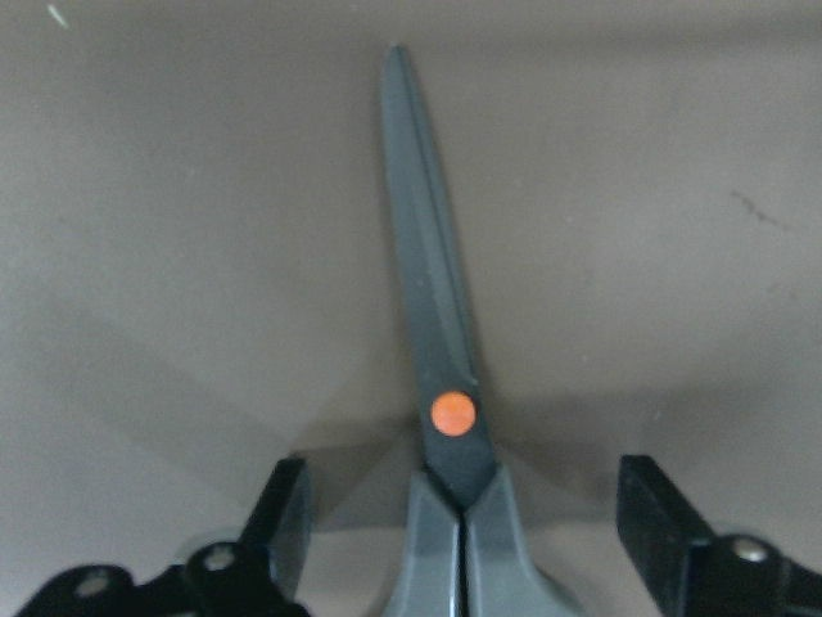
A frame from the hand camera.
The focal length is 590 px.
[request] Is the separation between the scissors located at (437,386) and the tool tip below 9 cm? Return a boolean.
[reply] true
